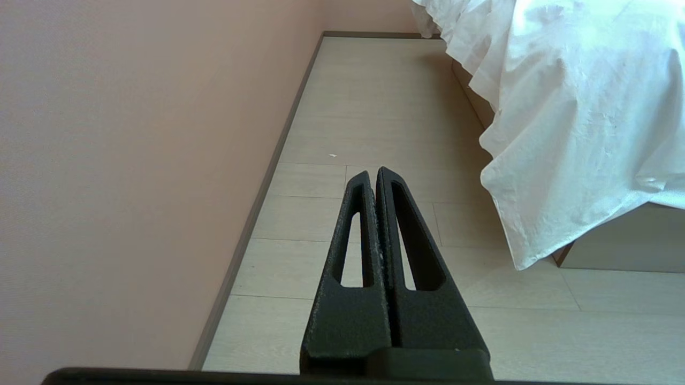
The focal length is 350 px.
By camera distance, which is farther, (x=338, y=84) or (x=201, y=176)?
(x=338, y=84)

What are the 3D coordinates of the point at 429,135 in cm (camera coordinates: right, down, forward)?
(35.9, -25.7, 145.3)

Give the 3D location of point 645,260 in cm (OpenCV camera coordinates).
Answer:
(76.5, 16.1, 87.7)

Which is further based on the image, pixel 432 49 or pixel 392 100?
pixel 432 49

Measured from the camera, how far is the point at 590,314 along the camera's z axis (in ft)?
2.654

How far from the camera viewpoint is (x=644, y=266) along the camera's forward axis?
89.2 cm

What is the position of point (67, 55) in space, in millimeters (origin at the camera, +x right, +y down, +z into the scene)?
(-282, -144, 353)

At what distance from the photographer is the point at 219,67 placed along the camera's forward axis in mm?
739

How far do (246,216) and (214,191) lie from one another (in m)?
0.242

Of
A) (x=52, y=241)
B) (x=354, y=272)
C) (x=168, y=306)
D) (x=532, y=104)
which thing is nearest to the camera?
(x=52, y=241)

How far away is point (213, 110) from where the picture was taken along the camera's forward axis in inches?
28.50

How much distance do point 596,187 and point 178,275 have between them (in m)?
0.747

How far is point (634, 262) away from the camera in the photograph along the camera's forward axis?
2.904 feet

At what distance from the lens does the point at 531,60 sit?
0.633 meters

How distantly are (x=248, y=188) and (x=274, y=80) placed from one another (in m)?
0.447

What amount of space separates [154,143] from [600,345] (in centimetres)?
95.6

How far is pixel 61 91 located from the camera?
34.7cm

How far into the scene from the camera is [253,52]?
3.171 feet

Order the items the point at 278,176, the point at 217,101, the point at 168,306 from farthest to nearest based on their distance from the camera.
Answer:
the point at 278,176
the point at 217,101
the point at 168,306

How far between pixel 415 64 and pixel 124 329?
2.074 metres

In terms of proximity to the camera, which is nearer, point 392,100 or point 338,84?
point 392,100

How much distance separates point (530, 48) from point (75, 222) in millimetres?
763

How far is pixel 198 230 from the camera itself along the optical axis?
2.228 ft
